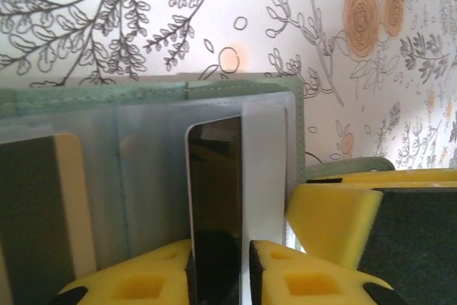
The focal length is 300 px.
1. Left or right of the claw is the tan card at (73, 191)? Answer in JSON.
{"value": "left"}
2. Looking through the gripper camera, what's the vertical distance between the gripper's aim line and the dark grey credit card at (215, 191) in m? A rough figure will do. Answer in JSON. Positive means up.
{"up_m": 0.02}
3. wrist camera vertical offset from the tool axis to the tan card at (73, 191)
[m] A rough figure will do. Answer in JSON. Positive means up.
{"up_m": 0.03}
4. distance from camera to the dark grey credit card at (215, 191) in m? A rough figure will do. Answer in JSON.
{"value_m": 0.08}
